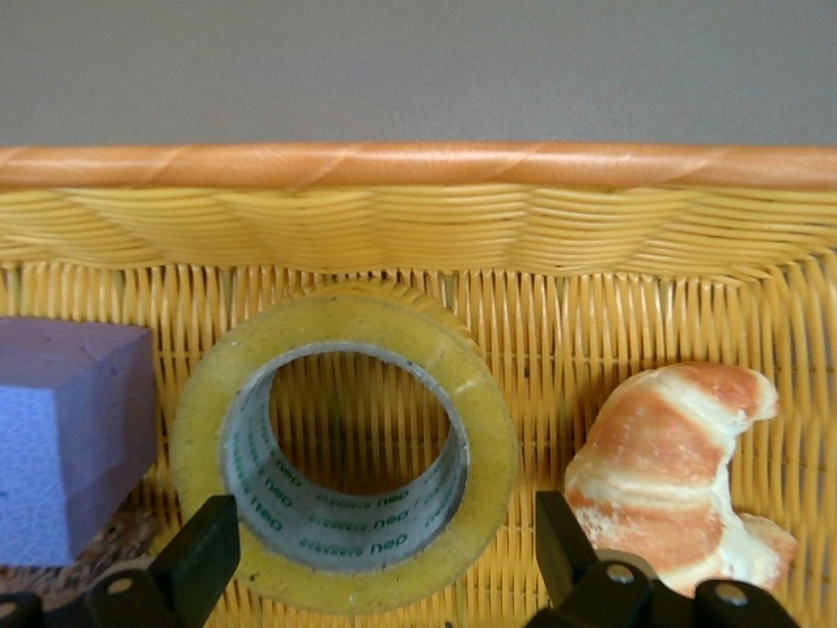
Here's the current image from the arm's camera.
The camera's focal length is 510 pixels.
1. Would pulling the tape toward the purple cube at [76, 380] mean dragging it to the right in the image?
no
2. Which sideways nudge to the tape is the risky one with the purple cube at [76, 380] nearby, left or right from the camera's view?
left
